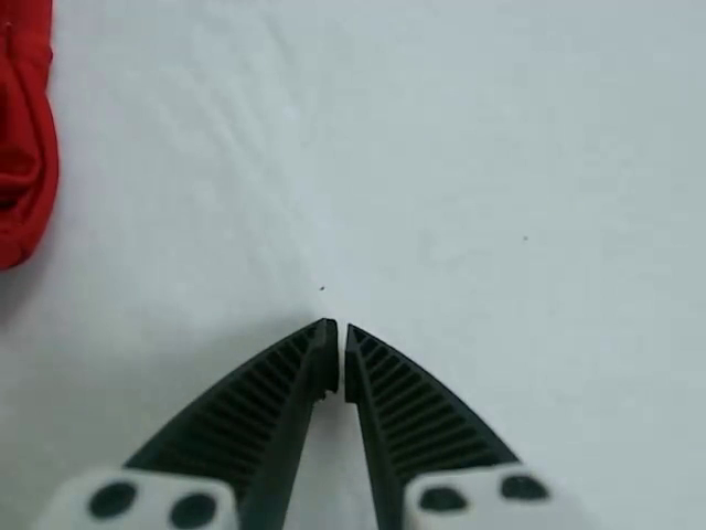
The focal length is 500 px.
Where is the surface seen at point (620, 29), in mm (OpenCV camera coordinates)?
(76, -70, 148)

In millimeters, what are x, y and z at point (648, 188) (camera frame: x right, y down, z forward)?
(82, -22, 144)

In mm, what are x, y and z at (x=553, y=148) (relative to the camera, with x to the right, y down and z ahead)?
(54, -33, 143)

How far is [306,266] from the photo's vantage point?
13.4cm

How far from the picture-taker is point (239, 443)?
0.276 ft

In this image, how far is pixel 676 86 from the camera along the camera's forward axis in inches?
5.80

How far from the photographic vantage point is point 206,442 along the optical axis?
0.08 metres

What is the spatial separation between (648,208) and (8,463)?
0.18m

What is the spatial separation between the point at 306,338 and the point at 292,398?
0.071 ft

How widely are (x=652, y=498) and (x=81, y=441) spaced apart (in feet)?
0.49

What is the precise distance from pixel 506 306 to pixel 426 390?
0.05 metres

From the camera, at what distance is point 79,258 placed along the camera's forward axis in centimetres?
12.9

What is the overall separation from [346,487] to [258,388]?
0.05 meters

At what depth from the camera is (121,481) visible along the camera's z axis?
0.234 ft

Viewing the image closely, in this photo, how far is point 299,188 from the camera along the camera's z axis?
0.444ft

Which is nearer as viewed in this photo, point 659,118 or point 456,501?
point 456,501

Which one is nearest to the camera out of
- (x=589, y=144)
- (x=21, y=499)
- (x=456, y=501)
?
(x=456, y=501)

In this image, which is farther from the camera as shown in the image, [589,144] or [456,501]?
[589,144]

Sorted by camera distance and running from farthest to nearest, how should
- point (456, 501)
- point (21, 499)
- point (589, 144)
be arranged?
1. point (589, 144)
2. point (21, 499)
3. point (456, 501)

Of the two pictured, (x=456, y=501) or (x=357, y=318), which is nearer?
(x=456, y=501)

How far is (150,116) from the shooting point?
134mm

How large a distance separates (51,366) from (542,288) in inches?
5.13

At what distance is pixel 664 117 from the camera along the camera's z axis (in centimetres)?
14.6
